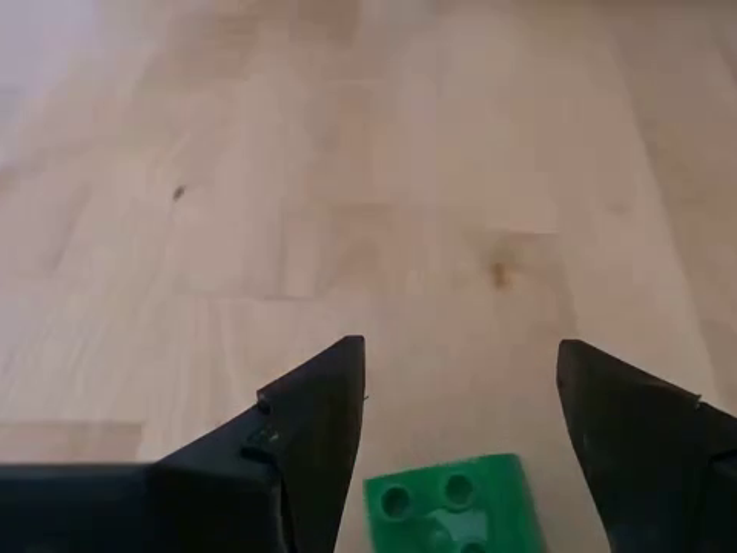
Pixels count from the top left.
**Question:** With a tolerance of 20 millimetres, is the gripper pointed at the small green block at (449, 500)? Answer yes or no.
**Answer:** No.

